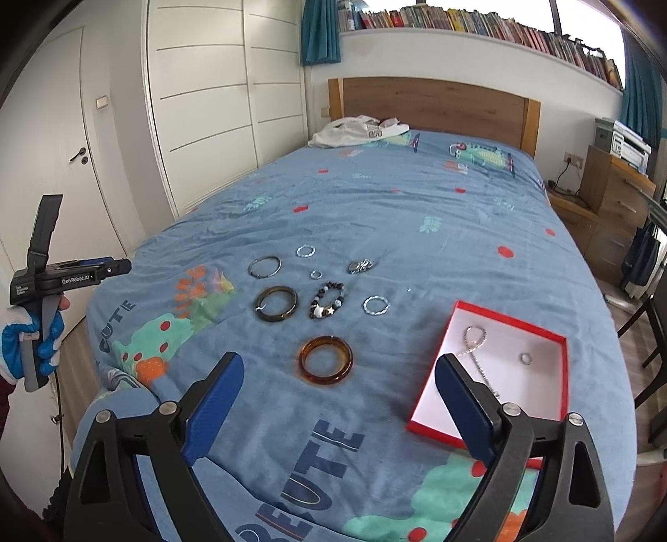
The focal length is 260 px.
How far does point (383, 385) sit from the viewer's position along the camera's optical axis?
306mm

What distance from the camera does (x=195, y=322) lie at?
411mm

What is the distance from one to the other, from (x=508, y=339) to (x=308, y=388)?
31.1 cm

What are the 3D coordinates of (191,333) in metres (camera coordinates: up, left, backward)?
(-0.086, 0.260, -0.392)

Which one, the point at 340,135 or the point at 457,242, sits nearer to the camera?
the point at 457,242

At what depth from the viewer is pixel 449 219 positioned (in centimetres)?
63.3

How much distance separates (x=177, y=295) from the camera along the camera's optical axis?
0.47 meters

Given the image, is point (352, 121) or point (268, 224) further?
point (352, 121)

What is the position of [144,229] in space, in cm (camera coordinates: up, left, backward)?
(38.3, 138.0, -139.6)

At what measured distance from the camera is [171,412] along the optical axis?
0.06 meters

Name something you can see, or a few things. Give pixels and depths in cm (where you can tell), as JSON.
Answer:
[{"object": "white garment", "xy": [358, 129], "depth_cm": 136.0}, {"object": "silver chain", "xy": [475, 346]}, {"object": "beaded bracelet", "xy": [327, 305]}, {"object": "wooden headboard", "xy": [433, 109], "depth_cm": 138.0}, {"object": "red box", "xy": [560, 377]}, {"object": "blue bed cover", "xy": [417, 217], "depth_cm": 63.8}]

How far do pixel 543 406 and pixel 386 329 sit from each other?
27.0 centimetres

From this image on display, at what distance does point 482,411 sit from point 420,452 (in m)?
0.23

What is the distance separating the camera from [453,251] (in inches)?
20.41

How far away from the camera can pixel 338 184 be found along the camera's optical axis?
0.84 m

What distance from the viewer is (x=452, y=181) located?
876 millimetres

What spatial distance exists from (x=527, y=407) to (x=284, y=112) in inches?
83.47
